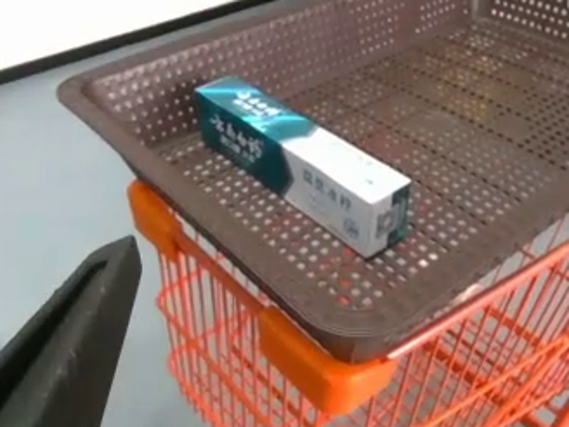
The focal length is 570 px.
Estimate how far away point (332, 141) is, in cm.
43.2
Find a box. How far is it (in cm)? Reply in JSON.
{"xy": [335, 183], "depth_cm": 40.4}
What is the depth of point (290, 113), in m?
0.46
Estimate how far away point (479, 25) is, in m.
0.63
